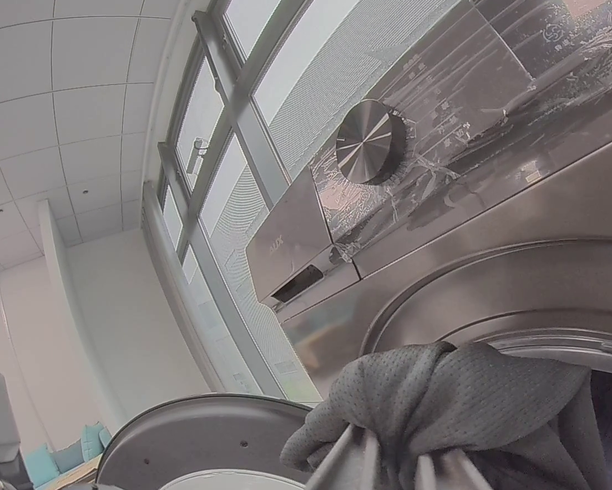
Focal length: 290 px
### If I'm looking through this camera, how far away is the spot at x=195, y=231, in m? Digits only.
2.91

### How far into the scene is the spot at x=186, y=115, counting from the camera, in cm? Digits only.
257

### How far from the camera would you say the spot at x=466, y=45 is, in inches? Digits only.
5

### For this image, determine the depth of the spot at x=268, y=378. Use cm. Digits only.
255

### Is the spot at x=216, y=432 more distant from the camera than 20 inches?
no

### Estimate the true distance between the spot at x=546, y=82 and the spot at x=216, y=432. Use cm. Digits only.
41

